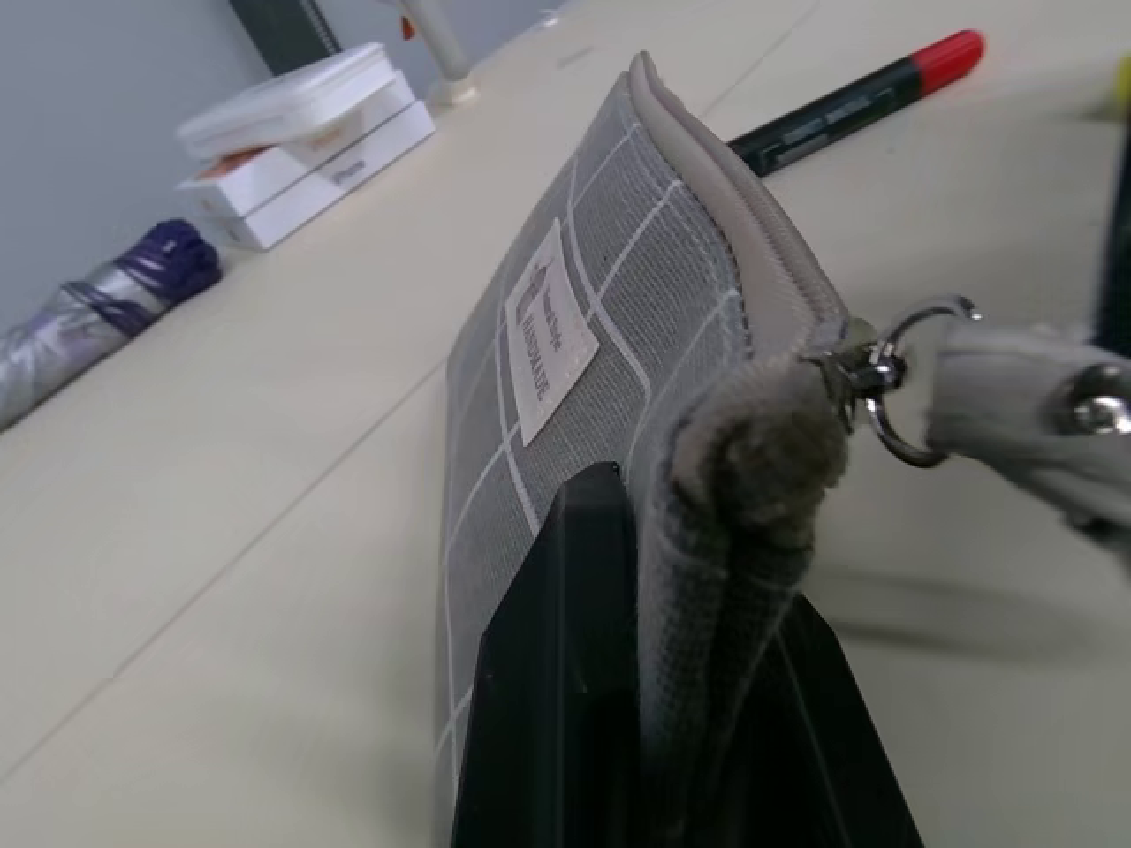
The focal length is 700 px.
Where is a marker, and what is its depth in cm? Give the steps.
Position in the image: (810, 128)
Edge pixels: (852, 83), (872, 122)
Apparent size = sqrt((872 - 852)^2 + (122 - 83)^2) = 44 px
Real size ≈ 1.8 cm
Depth = focal length * real size / apparent size = 700 * 1.8 / 44 = 28.6 cm
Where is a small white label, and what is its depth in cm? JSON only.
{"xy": [552, 343], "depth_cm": 14.0}
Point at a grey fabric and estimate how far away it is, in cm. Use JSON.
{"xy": [716, 546], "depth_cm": 5.7}
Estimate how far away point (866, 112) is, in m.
0.287
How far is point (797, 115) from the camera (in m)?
0.289
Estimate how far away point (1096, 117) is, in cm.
23.2
